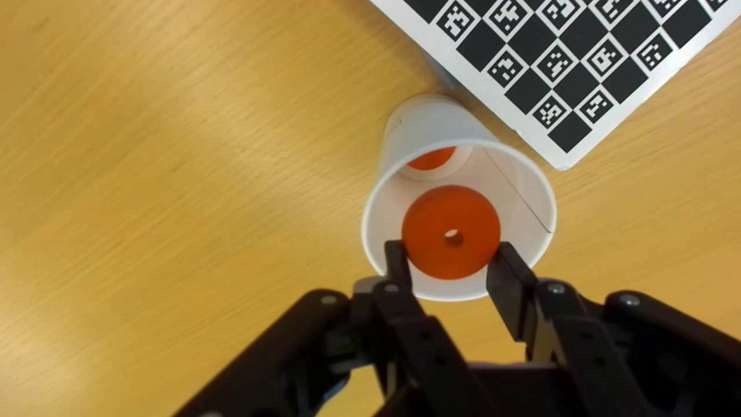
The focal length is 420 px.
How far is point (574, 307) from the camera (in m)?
0.12
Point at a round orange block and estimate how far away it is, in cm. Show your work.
Pixel: (448, 211)
Endpoints: (436, 188), (467, 276)
Size in the image = √((467 − 436)² + (276 − 188)²) = 93 px
Physical size ≈ 3.8 cm
Depth = focal length × physical size / size in the image = 420 × 3.8 / 93 = 17.2 cm
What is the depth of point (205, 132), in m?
0.28
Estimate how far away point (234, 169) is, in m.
0.30
